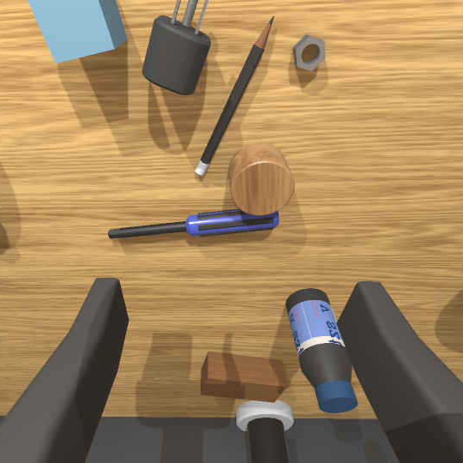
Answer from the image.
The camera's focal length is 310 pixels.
- the screwdriver at column 205, row 225 lateral position vs fingertips: Left: 0.3 inches.
- lateral correction for the cylinder at column 260, row 179: Right.
- gripper lateral delta to the nut at column 317, row 56: Right: 2.2 inches.
